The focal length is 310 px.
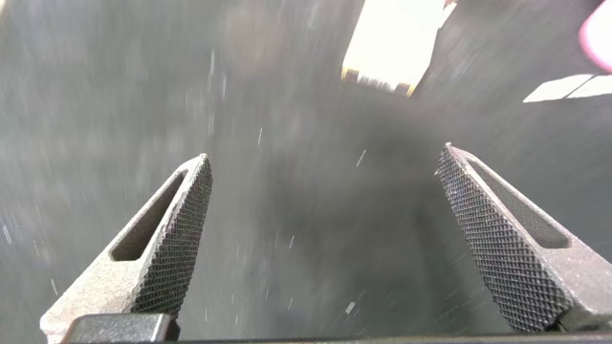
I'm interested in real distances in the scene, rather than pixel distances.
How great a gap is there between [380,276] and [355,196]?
54mm

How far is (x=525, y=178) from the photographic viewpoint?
216 millimetres

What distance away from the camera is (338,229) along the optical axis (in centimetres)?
20.5

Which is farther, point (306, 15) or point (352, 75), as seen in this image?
point (306, 15)

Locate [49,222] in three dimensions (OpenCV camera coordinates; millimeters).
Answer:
(-172, 35, 210)

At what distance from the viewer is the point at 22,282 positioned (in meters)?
0.194

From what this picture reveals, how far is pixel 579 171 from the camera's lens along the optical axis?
0.217m

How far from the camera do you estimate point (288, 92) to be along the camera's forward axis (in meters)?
0.251

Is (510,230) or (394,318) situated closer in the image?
(510,230)

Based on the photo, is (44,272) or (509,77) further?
(509,77)

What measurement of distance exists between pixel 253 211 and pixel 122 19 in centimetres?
23.4

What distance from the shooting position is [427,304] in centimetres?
18.6

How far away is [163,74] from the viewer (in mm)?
262

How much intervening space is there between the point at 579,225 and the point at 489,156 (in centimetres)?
6.9

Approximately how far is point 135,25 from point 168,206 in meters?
0.268

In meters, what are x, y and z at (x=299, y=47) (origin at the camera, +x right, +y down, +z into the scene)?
(0.000, -0.109, 0.271)

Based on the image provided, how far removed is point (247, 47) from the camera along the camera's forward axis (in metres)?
0.272
